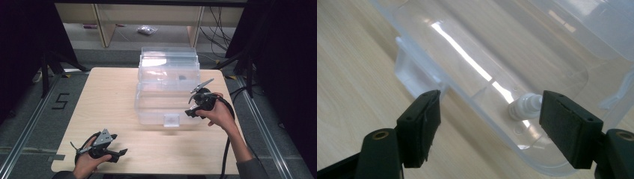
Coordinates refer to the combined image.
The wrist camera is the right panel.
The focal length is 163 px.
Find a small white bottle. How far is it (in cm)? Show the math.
Location: (523, 106)
Opposite edges: (525, 94), (525, 119)
Size in the image = 119 - 94 = 25 px
Physical size ≈ 3.4 cm
Depth = focal length · physical size / size in the image = 163 · 3.4 / 25 = 22.2 cm
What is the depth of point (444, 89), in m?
0.160
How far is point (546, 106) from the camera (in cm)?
9.6
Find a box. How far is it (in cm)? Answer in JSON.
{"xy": [474, 48], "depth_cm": 25.6}
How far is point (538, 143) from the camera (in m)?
0.226
